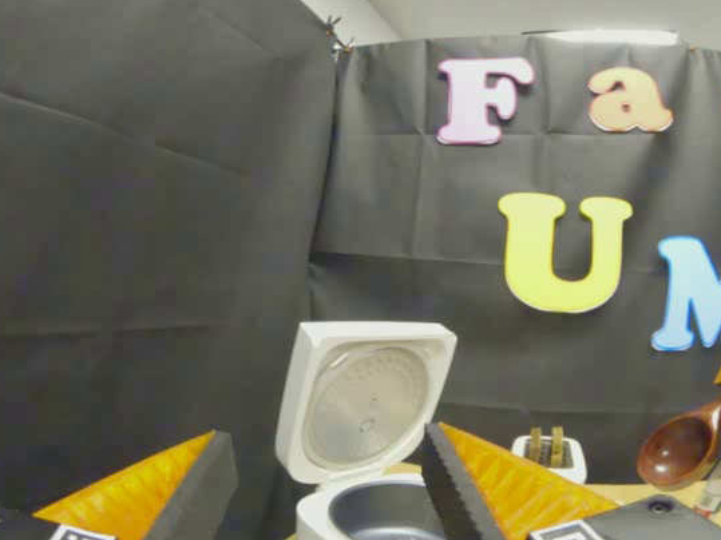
What is the direct line distance between point (579, 30) and the lid-up cooker at (368, 455)? Give it in mm. Digits only. Answer: 3170
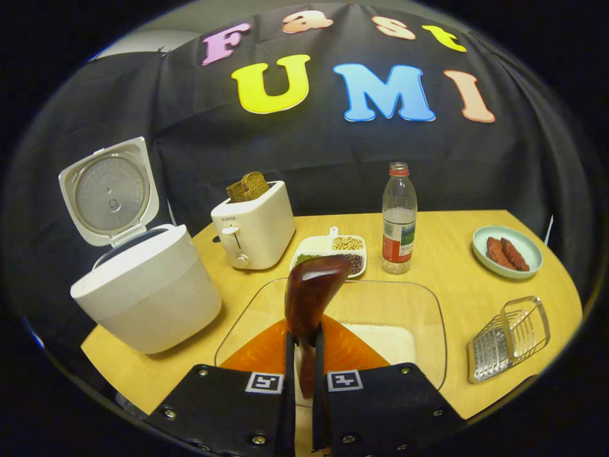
What is the direct line distance between the wooden spoon at (310, 295) and point (351, 136)? Give it in mm. Digits only. Answer: 752
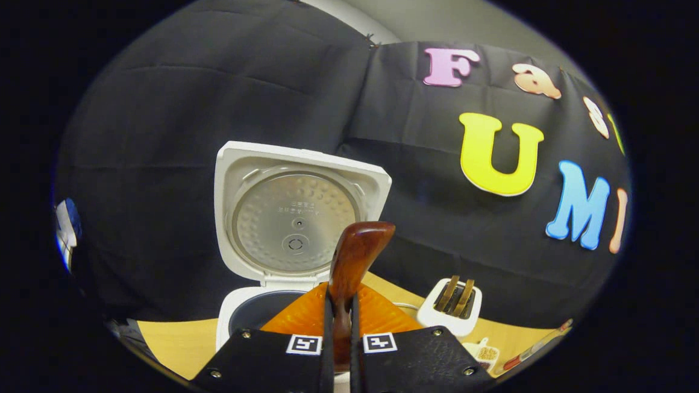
What is the direct line distance between the wooden spoon at (353, 263) and the smooth white toaster at (449, 308)? Give it in mm. Digits only. Answer: 351
